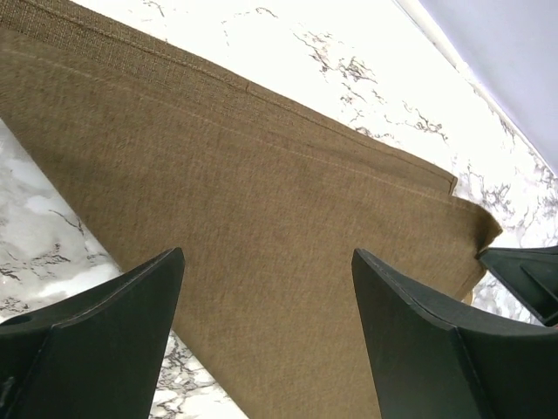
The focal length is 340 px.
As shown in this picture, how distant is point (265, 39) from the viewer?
9.61 inches

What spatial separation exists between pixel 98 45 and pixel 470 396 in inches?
8.75

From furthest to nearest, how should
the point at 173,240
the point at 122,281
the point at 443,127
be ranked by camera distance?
the point at 443,127
the point at 173,240
the point at 122,281

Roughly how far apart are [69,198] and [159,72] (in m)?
0.091

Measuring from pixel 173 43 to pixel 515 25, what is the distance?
13.05 inches

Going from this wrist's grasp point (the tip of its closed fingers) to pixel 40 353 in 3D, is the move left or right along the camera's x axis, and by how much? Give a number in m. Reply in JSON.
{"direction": "left", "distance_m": 0.039}

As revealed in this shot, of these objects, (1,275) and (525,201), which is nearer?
(1,275)

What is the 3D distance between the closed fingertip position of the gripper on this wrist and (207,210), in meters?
0.100

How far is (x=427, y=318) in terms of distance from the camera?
7.6cm

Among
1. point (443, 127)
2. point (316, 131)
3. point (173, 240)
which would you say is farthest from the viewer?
point (443, 127)

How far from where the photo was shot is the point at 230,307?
0.856 ft

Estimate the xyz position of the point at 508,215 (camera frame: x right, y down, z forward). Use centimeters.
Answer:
(36.7, 0.2, 54.6)

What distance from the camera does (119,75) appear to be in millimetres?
194

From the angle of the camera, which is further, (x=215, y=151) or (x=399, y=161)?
(x=399, y=161)

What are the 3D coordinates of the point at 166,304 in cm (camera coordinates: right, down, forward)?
(-4.4, 3.4, 13.0)

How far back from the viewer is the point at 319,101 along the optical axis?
28.2 centimetres

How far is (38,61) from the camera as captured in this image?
6.78 inches

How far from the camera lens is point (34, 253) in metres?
0.186

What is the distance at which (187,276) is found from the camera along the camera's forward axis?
237 millimetres

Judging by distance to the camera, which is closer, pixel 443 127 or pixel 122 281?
pixel 122 281

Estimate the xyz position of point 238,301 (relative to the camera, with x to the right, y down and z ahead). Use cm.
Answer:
(-3.3, 6.8, 26.4)

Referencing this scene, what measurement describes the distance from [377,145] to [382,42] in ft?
0.307

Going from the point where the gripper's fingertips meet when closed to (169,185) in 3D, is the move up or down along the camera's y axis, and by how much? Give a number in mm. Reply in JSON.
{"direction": "up", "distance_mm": 37}

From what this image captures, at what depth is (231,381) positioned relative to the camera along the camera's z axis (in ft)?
0.909

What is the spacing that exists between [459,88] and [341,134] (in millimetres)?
201

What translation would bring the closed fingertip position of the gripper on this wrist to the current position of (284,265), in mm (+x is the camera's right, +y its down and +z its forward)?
(9, 24, 132)

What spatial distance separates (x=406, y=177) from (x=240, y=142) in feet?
0.673
